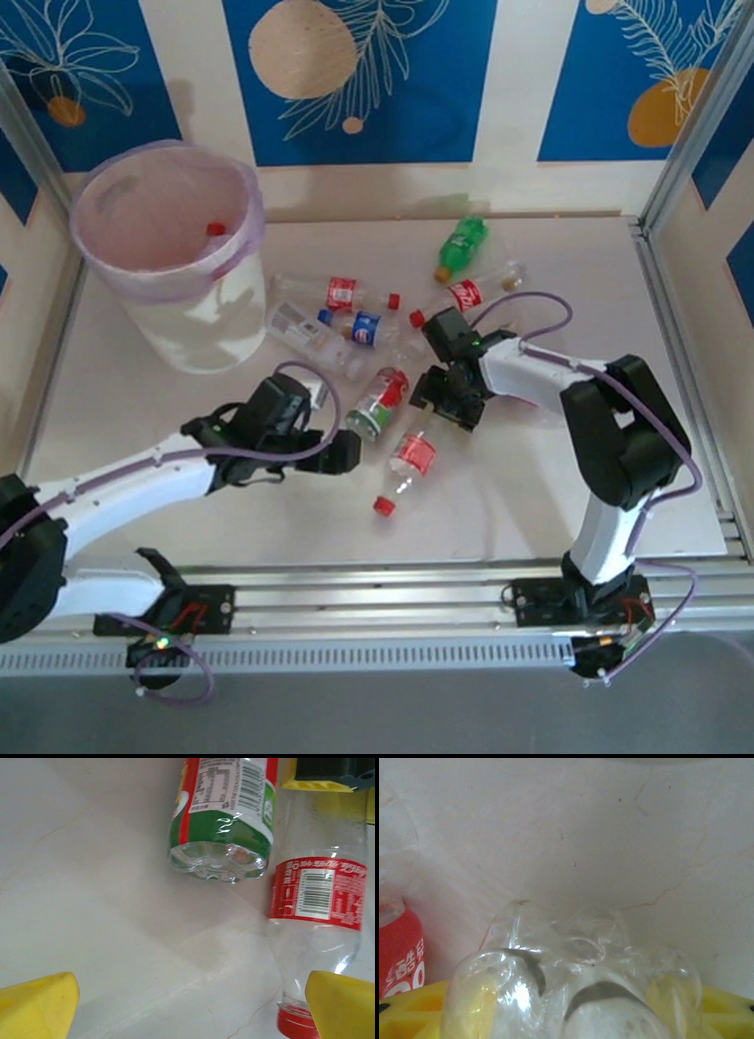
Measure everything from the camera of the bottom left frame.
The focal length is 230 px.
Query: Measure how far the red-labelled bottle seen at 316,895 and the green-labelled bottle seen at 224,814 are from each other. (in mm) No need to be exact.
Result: about 93 millimeters
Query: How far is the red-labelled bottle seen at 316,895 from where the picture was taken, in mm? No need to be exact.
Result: about 157 millimeters
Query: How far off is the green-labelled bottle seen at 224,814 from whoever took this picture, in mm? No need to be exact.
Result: about 111 millimeters
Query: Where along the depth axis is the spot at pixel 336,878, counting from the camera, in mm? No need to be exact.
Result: about 155 millimeters
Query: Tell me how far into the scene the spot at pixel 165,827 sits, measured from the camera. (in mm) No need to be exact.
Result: about 170 millimeters
